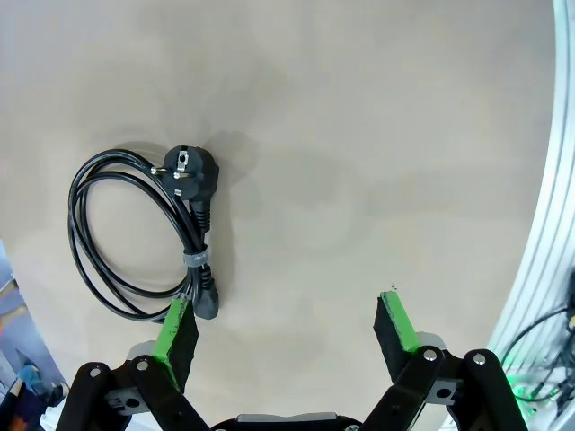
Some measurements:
Operator: So how far away from us is pixel [515, 18] in this picture?
Robot: 0.160 m
Operator: So how far away from us is pixel [48, 252] in this picture?
Robot: 0.306 m
Operator: So how far away from us is pixel [135, 205] in this picture?
Robot: 0.263 m
Operator: So how far away from us is pixel [468, 219] in this picture?
Robot: 0.227 m
Operator: So how far away from us is pixel [310, 289] in this picture?
Robot: 0.271 m
Operator: So how far away from us is pixel [384, 74] in this picture?
Robot: 0.197 m
